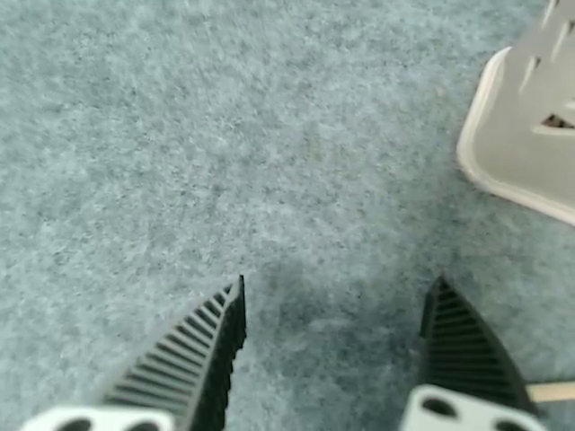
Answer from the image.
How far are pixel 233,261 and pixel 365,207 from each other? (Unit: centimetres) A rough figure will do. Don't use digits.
five centimetres
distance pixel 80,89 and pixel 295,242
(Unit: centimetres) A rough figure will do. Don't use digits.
ten centimetres
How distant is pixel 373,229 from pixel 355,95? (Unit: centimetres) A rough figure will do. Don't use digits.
five centimetres
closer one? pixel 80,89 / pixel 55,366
pixel 55,366
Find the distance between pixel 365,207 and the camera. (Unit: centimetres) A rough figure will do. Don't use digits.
fourteen centimetres
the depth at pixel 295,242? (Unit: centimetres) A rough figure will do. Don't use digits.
fourteen centimetres
